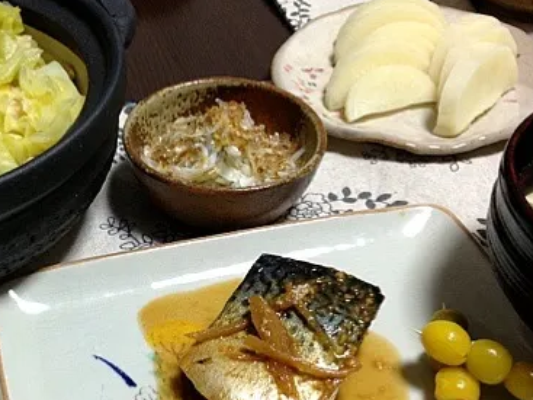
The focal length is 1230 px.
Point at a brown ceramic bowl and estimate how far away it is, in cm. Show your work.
Pixel: (222, 197)
Opposite edges: (127, 150), (323, 153)
Size in the image = sqrt((323 - 127)^2 + (153 - 150)^2) = 196 px
Real size: about 8.9 cm
Depth = focal length * real size / size in the image = 1230 * 8.9 / 196 = 55.9 cm
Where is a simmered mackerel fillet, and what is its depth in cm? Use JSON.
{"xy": [282, 351], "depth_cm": 46.9}
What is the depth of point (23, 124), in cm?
51.6
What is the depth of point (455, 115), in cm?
59.0
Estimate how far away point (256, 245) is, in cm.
53.7
